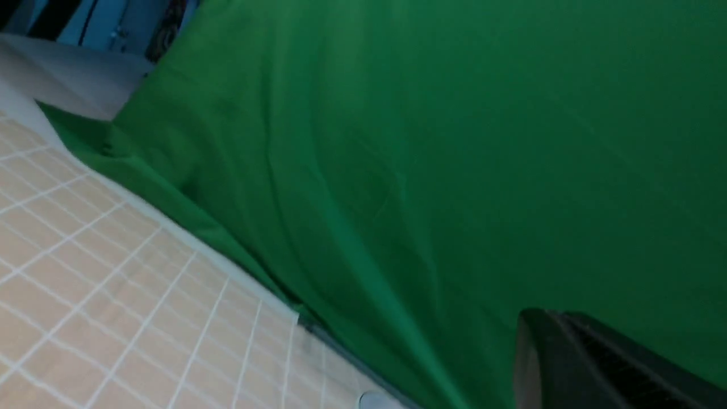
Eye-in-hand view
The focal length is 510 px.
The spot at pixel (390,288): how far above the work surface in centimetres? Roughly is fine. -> About 10 cm
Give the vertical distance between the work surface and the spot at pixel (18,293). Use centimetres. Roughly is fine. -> About 0 cm
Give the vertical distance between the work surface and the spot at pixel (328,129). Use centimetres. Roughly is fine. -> About 20 cm
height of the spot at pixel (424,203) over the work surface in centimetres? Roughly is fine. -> About 21 cm
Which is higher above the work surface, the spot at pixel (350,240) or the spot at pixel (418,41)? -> The spot at pixel (418,41)
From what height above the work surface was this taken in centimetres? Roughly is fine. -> About 24 cm
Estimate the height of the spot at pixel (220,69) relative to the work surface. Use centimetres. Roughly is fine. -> About 17 cm
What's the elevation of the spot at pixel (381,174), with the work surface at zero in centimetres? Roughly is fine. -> About 20 cm
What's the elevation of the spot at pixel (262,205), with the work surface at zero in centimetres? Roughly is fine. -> About 8 cm
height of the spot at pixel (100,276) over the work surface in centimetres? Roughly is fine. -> About 0 cm
